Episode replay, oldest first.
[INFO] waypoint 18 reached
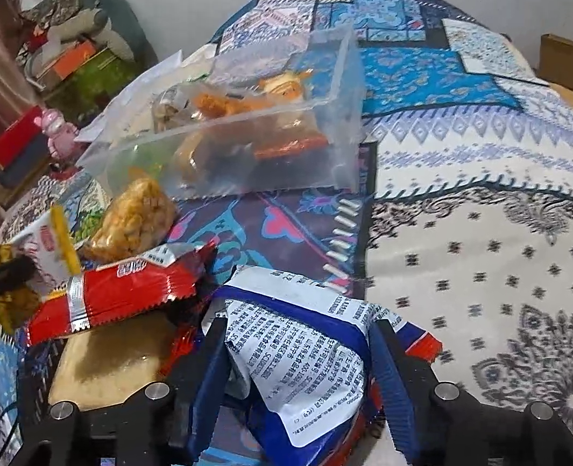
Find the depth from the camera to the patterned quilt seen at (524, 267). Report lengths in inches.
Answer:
Its depth is about 5.6 inches.
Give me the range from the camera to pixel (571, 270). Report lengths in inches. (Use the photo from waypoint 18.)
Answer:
The camera is 5.1 inches from pixel (571, 270).
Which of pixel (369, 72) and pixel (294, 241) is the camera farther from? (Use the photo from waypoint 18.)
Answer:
pixel (369, 72)
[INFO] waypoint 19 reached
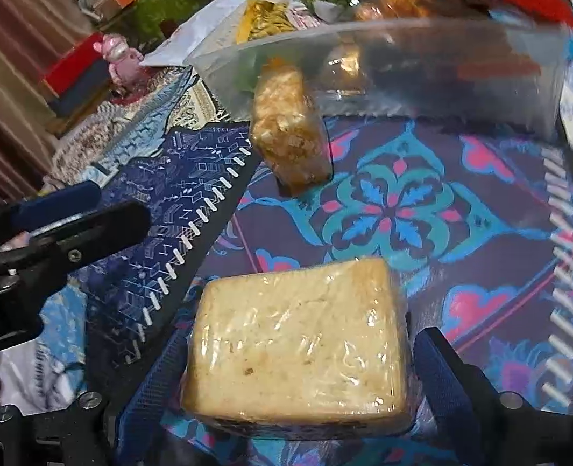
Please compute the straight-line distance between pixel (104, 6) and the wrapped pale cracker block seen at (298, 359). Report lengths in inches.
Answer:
approx 69.0 inches
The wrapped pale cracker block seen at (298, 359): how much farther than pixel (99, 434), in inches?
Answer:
The wrapped pale cracker block seen at (298, 359) is 1.5 inches farther back.
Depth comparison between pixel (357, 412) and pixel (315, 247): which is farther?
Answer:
Farther: pixel (315, 247)
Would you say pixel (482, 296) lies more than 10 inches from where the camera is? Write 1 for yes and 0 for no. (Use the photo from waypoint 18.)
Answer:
0
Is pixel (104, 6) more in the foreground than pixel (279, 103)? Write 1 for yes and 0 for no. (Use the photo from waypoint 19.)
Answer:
0
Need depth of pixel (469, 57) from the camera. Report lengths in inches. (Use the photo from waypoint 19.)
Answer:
It's 5.7 inches away.
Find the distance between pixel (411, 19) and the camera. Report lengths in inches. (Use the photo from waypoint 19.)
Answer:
Pixel (411, 19) sits about 5.6 inches away.
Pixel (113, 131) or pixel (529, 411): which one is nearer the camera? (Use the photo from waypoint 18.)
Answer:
Pixel (529, 411) is nearer.
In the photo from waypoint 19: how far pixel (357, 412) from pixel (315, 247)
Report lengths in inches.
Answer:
Around 3.6 inches, point to point.
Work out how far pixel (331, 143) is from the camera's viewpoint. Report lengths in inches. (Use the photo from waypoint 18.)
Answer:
Close to 8.3 inches.
